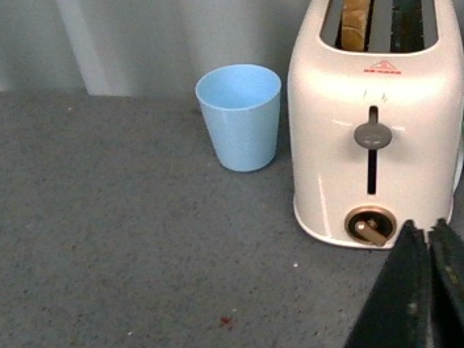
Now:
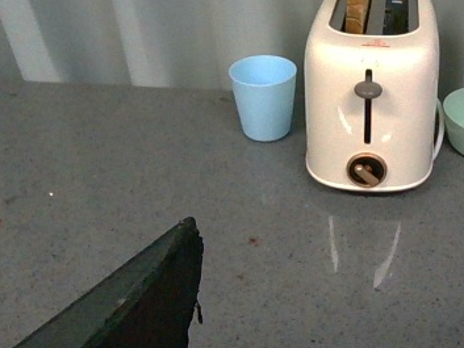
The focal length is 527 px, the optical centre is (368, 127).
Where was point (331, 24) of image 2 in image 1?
[324, 34]
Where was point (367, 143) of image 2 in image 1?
[371, 194]
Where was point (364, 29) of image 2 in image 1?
[366, 40]
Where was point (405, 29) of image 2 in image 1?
[419, 39]
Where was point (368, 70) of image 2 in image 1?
[373, 107]
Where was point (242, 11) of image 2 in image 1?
[212, 7]
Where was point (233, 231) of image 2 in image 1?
[200, 307]
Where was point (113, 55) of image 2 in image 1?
[62, 59]
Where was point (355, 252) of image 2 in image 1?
hidden
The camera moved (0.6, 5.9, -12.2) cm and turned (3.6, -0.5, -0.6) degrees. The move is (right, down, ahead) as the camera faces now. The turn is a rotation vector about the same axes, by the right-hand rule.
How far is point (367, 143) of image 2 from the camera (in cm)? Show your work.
Match in image 1: (371, 194)
Lens distortion: small
Corrected for the turn = (371, 194) rotated by (-3.6, 0.5, 0.6) degrees = (375, 228)
Shift in y = 228 - 143 = 85 px
Pixels from centre = 228 - 127 = 101 px
Depth = (focal length · move down - pixels from centre · move ahead) / shift = (527 · 5.9 - 101 · (-12.2)) / 85 = (3109.3 - (-1232.2)) / 85 = 4341.5 / 85 = 51.1 cm
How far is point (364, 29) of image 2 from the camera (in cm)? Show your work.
Match in image 1: (366, 40)
Lens distortion: small
Corrected for the turn = (366, 40) rotated by (-3.6, 0.5, 0.6) degrees = (371, 74)
Shift in y = 74 - 29 = 45 px
Pixels from centre = 74 - 127 = -53 px
Depth = (focal length · move down - pixels from centre · move ahead) / shift = (527 · 5.9 - (-53) · (-12.2)) / 45 = (3109.3 - 646.6) / 45 = 2462.7 / 45 = 54.7 cm
